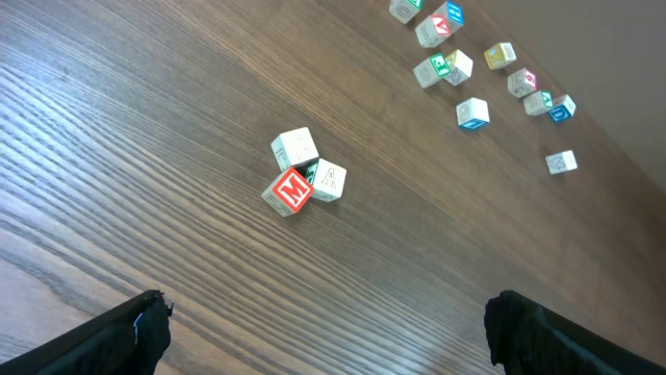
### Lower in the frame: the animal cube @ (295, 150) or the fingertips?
The fingertips

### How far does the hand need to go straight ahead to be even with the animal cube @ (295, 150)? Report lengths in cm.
21.5 centimetres

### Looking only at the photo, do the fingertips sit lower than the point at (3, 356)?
No

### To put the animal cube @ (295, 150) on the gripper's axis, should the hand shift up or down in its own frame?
Down

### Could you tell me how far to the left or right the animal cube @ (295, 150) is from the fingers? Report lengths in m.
Left: 0.034 metres

